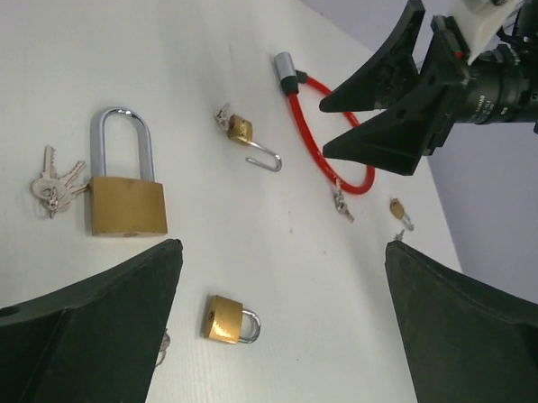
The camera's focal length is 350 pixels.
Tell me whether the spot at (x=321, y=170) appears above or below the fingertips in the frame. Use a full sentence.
In the frame, the spot at (x=321, y=170) is above the fingertips.

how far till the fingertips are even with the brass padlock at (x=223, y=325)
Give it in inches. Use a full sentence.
Ignoring sideways offset, the brass padlock at (x=223, y=325) is ahead of the fingertips along the gripper's axis by 1.2 inches.

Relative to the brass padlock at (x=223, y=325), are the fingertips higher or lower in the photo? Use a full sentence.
In the photo, the fingertips appear higher than the brass padlock at (x=223, y=325).

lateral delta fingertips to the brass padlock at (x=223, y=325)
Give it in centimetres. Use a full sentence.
To be in line with the brass padlock at (x=223, y=325), the fingertips should slide 5.5 centimetres to the left.

